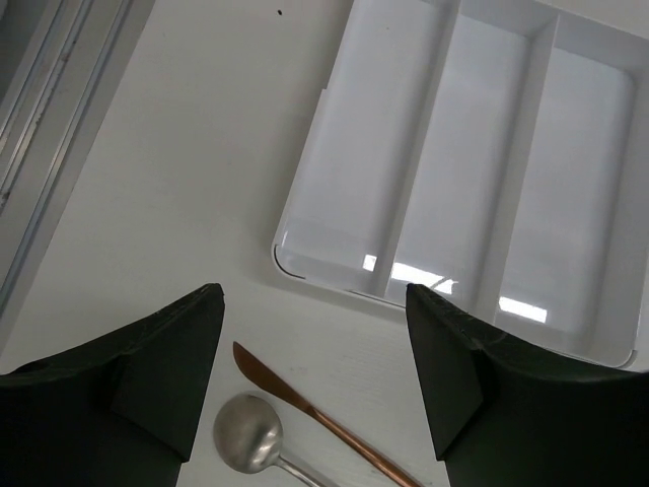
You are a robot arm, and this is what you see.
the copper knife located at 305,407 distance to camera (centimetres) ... 29
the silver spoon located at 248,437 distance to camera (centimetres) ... 28
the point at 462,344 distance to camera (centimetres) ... 9
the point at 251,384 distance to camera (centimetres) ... 29
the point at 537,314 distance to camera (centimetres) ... 31
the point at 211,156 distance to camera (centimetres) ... 31
